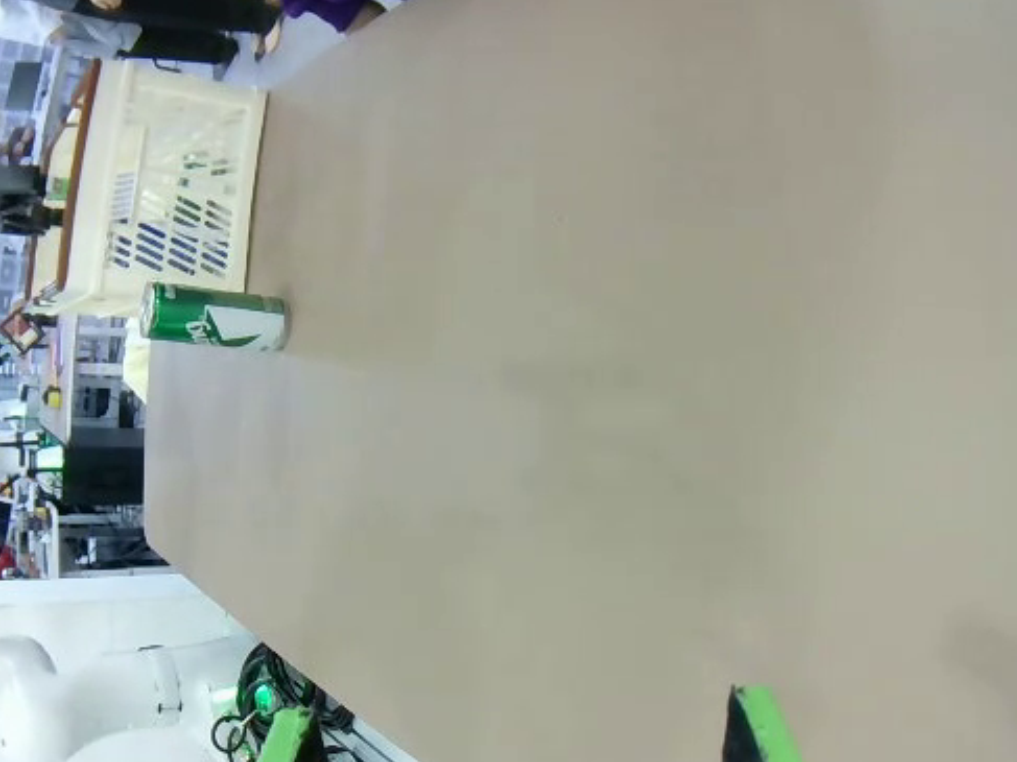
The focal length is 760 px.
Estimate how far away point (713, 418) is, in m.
0.309
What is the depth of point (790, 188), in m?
0.270
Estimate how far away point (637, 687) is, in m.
0.343
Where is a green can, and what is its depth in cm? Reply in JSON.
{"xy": [178, 314], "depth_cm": 58.5}
